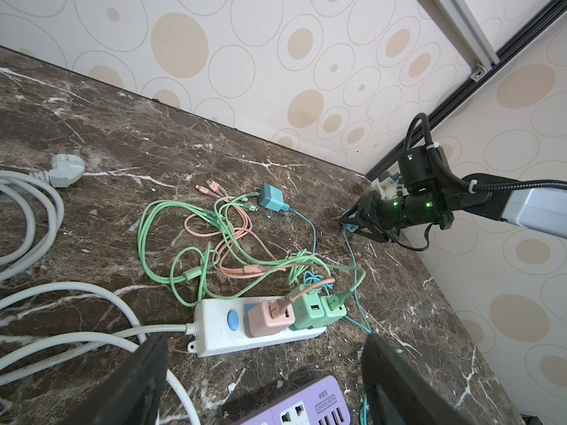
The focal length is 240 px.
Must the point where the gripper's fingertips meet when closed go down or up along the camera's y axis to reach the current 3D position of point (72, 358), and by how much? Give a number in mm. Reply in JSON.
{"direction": "down", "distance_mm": 70}

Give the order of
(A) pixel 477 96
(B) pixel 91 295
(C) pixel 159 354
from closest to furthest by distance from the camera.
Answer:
1. (C) pixel 159 354
2. (B) pixel 91 295
3. (A) pixel 477 96

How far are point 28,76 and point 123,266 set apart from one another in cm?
32.0

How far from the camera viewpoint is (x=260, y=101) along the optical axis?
0.589 m

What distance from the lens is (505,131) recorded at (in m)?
0.699

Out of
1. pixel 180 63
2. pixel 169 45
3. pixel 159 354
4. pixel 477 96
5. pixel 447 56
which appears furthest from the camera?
pixel 477 96

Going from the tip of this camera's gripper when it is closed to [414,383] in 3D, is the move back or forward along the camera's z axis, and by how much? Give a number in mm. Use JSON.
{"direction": "back", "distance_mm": 22}

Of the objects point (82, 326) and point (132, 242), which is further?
point (132, 242)

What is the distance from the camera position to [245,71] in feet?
1.712

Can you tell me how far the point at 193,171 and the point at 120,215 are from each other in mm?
147

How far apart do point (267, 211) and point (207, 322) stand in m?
0.247

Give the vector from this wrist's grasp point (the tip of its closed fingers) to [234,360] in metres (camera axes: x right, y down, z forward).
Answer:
(-0.050, 0.110, 0.180)

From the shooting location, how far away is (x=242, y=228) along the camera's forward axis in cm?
38.6

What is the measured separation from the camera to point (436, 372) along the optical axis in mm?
483

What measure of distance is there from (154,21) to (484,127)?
0.871 m

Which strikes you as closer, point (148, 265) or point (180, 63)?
point (148, 265)

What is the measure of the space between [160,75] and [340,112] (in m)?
0.475

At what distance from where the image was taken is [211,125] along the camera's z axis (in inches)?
20.57

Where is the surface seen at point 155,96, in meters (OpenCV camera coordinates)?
(-0.275, -0.232, 0.484)

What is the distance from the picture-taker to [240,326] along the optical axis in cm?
27.1

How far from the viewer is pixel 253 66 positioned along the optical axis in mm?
522

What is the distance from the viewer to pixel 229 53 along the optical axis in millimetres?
483

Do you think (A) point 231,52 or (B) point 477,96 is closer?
(A) point 231,52

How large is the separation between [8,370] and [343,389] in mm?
361

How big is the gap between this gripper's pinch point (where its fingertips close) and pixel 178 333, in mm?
207

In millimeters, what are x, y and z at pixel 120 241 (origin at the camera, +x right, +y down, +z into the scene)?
(-197, 33, 270)

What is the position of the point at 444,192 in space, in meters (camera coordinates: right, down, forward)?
(0.264, -0.032, 0.418)
